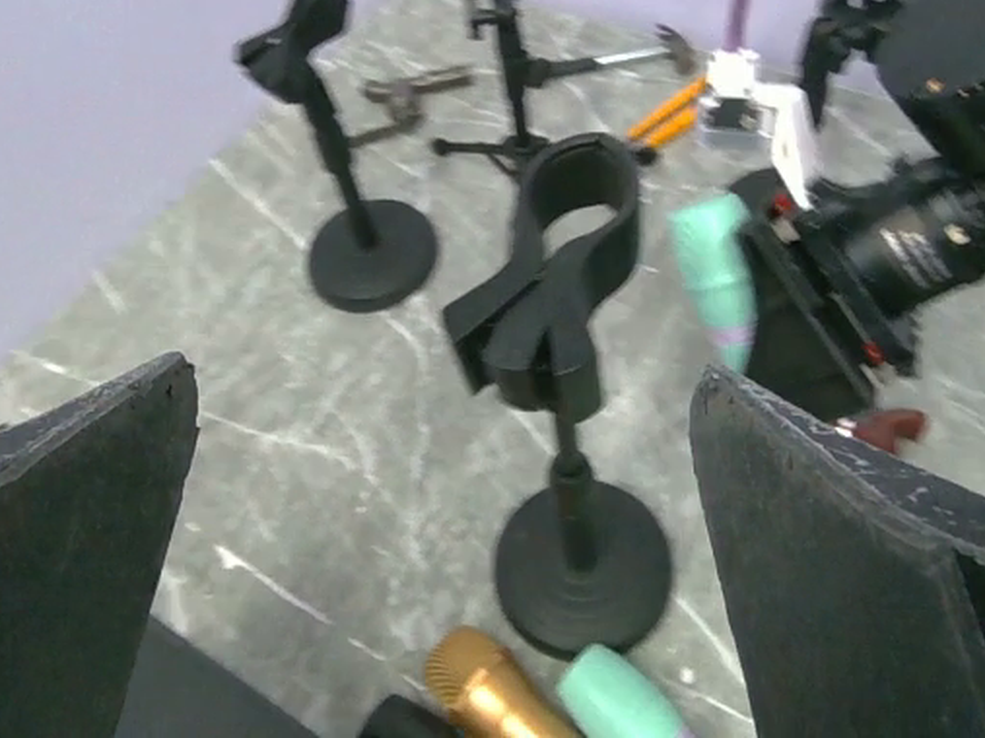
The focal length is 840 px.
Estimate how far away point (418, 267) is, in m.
0.66
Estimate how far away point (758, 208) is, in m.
0.38
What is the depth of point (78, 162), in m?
0.68
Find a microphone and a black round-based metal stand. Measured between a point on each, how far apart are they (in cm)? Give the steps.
Microphone: at (488, 698), depth ≈ 44.0 cm
Black round-based metal stand: at (368, 272), depth ≈ 66.5 cm
Offset in the image plane ≈ 24.4 cm
Depth offset = 66.5 − 44.0 = 22.5 cm
Straight-line distance = √(offset in the image plane² + depth offset²) = √(24.4² + 22.5²) = 33.2 cm
